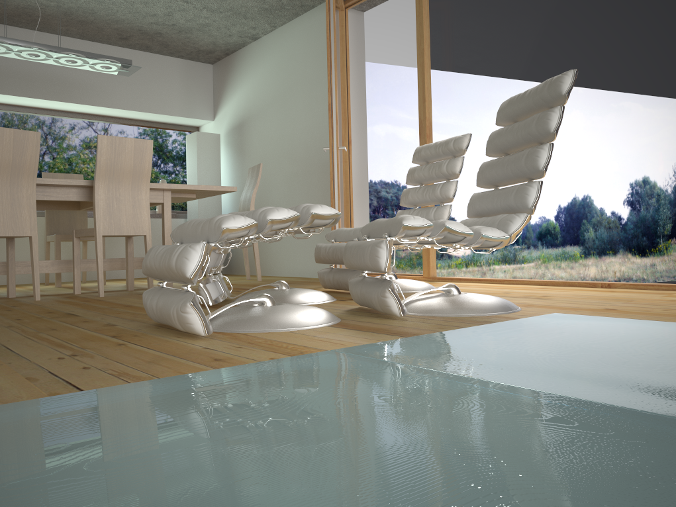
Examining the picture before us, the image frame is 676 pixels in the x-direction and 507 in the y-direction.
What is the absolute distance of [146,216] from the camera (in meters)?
3.91

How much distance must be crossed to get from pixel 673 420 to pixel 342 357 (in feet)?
2.49

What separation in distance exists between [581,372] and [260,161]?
16.8ft

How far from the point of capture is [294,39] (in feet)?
18.1

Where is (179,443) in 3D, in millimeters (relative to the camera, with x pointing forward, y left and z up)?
(853, 229, -273)

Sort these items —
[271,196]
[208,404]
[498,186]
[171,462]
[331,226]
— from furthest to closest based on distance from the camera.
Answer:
[271,196] > [498,186] > [331,226] > [208,404] > [171,462]

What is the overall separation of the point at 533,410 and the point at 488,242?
1.36 metres

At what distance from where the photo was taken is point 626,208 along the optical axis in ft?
10.8

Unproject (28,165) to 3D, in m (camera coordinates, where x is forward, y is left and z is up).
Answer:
(3.51, 1.86, 0.53)

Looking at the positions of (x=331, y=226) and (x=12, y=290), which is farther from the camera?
(x=12, y=290)

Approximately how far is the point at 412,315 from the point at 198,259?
0.92m

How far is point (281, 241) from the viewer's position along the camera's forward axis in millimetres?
5769

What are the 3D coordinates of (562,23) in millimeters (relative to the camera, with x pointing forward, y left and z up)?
(3557, -1376, 1411)

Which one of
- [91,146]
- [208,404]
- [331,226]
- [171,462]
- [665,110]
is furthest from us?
[91,146]

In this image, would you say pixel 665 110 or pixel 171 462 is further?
pixel 665 110

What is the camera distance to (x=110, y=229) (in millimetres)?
3749

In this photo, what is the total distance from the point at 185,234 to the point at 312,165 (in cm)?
329

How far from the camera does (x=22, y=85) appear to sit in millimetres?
5562

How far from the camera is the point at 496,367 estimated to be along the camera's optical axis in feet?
4.32

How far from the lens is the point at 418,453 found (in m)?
0.79

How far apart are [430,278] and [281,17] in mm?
2892

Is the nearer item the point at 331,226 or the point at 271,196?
the point at 331,226

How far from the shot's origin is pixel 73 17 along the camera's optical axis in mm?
5339
